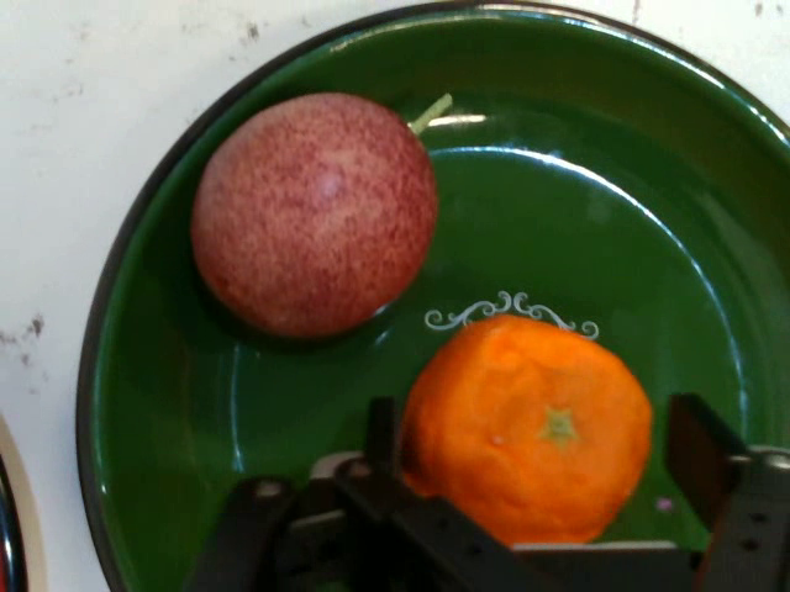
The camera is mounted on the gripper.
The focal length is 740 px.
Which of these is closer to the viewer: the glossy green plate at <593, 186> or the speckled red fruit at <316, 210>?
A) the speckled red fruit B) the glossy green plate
A
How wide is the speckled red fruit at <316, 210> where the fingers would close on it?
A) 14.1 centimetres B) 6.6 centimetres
B
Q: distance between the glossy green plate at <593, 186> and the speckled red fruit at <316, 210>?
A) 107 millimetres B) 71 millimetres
A
